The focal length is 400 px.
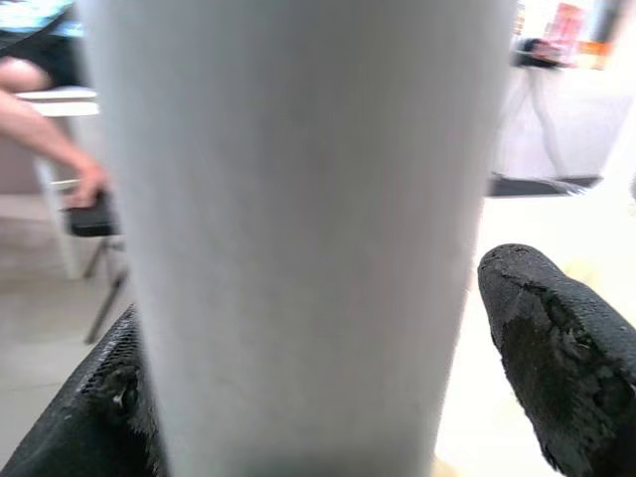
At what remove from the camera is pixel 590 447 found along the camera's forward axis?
0.06 meters

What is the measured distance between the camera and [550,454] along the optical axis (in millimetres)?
69

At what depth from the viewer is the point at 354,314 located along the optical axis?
0.180ft

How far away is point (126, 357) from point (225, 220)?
0.03 meters

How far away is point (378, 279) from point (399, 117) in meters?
0.02

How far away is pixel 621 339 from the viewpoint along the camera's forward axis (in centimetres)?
6.0

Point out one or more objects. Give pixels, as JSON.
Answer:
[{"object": "dark seat", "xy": [92, 220]}]

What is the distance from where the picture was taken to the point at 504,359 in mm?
79

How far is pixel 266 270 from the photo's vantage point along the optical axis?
54 millimetres

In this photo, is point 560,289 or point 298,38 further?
point 560,289

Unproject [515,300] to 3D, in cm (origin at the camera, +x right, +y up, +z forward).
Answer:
(3.7, -1.3, 7.6)

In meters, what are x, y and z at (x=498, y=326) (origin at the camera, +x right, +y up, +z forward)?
(0.037, -0.019, 0.083)

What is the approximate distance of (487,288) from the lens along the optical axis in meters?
0.09

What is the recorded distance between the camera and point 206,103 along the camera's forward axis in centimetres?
5.0

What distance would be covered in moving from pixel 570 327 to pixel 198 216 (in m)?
0.06
